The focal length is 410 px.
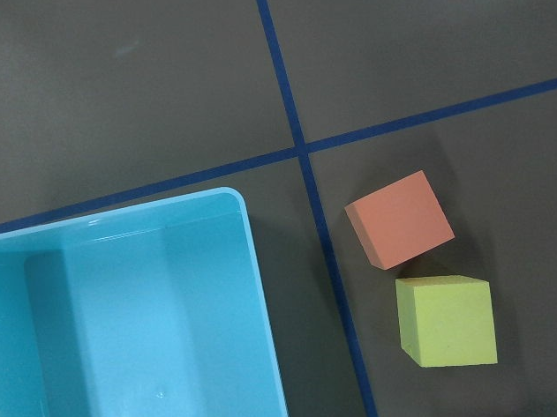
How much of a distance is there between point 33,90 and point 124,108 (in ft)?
0.309

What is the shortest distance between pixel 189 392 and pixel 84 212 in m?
0.199

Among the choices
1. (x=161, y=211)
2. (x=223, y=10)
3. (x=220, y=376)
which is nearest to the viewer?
(x=161, y=211)

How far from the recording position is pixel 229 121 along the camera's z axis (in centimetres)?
39.9

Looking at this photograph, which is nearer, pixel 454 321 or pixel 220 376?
pixel 454 321

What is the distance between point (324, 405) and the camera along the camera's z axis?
380 millimetres

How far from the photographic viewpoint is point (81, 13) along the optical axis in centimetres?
41.1

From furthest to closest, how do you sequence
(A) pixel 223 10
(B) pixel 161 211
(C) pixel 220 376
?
(A) pixel 223 10
(C) pixel 220 376
(B) pixel 161 211

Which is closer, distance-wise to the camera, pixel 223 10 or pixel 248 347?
pixel 248 347

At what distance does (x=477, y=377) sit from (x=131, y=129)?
40.2 cm

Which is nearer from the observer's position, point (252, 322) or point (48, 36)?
point (252, 322)

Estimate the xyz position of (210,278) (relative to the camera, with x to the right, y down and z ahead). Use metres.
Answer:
(-0.064, 0.066, 0.387)

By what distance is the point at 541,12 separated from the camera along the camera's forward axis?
0.396 meters

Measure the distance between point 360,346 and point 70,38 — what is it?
41.4cm

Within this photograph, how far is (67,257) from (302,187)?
0.235 metres

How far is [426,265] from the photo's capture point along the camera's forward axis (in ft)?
1.258

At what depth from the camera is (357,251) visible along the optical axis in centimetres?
38.6

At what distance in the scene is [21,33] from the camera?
0.412 metres

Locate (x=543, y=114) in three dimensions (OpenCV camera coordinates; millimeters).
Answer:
(252, -90, 390)

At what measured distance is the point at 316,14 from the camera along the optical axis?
403 mm

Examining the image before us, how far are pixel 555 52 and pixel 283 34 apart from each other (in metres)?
0.263

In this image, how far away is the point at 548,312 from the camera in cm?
37.7

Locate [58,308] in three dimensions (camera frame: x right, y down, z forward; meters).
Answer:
(-0.209, 0.095, 0.389)
